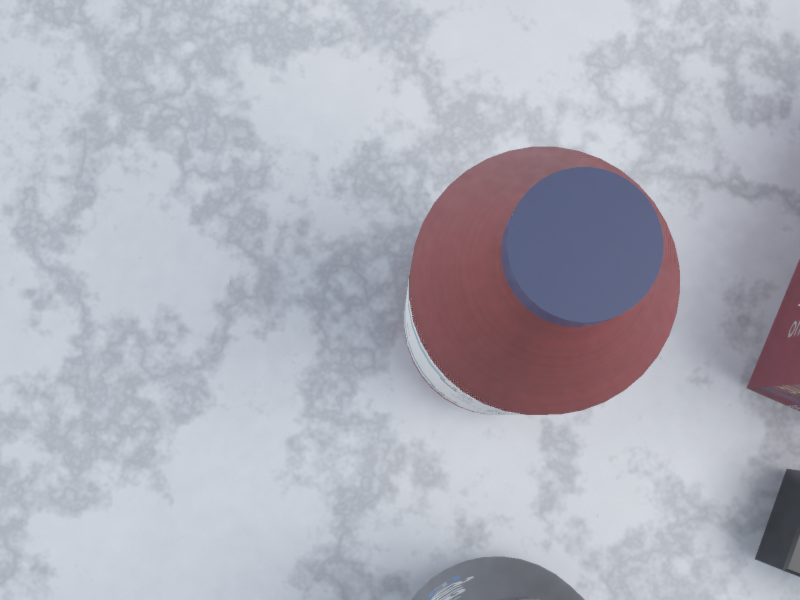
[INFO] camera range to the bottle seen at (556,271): 0.24 m
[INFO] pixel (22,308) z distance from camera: 0.44 m
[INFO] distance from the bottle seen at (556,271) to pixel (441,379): 0.11 m
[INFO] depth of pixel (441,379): 0.34 m
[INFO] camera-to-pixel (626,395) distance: 0.44 m
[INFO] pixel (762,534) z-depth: 0.44 m
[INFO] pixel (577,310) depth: 0.24 m
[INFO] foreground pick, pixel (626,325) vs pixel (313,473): Pixel (626,325)
